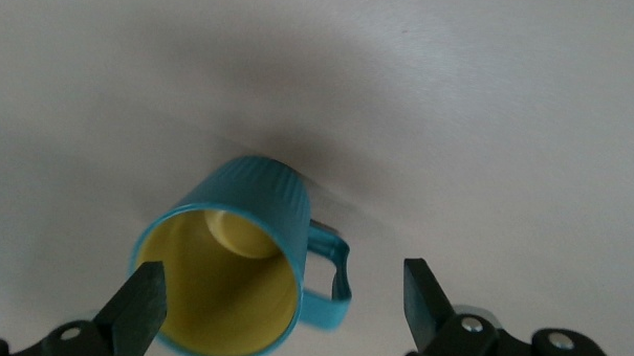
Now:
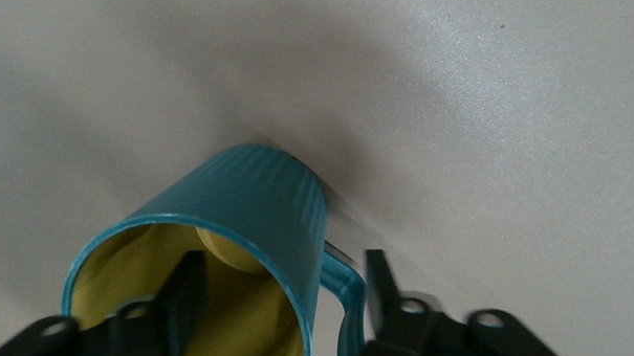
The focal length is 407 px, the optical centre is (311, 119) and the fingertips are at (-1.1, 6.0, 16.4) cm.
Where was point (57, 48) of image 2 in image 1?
[79, 114]
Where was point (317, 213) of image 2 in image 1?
[302, 202]
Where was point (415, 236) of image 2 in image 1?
[387, 205]
